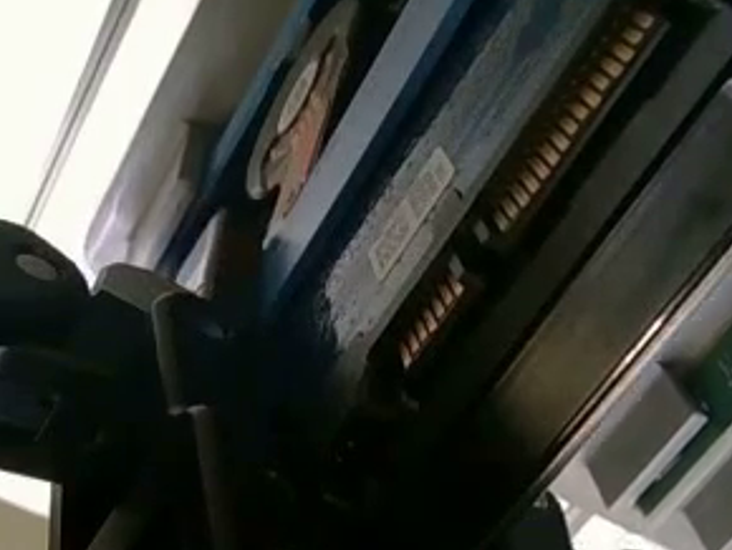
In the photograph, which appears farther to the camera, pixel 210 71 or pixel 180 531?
pixel 210 71

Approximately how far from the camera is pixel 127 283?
0.411 feet

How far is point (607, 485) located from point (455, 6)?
0.551ft

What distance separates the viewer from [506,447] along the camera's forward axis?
0.356 ft

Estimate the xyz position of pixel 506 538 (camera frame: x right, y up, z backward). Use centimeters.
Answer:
(1.6, -3.1, -11.7)

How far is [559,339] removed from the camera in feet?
0.344

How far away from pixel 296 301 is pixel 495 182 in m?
0.041

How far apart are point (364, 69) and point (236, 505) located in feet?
0.295

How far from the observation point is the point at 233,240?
16.6cm

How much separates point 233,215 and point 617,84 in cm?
8.9

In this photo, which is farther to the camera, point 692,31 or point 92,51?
point 92,51

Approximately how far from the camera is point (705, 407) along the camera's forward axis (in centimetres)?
25.2

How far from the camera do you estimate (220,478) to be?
89 millimetres

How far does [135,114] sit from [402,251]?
0.134 meters

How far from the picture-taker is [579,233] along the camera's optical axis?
0.338ft

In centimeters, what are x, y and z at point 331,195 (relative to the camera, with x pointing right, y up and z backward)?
(-0.5, 1.1, -14.0)

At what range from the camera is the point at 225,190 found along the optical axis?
196mm

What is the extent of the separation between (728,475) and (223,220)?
0.563 ft

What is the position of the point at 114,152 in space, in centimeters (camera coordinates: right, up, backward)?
(-6.0, 2.9, -23.8)

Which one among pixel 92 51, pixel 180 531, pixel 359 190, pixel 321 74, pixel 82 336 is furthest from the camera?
pixel 92 51

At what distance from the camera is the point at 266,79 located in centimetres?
20.0

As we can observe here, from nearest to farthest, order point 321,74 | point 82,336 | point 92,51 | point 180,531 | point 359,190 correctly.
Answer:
point 180,531 → point 82,336 → point 359,190 → point 321,74 → point 92,51
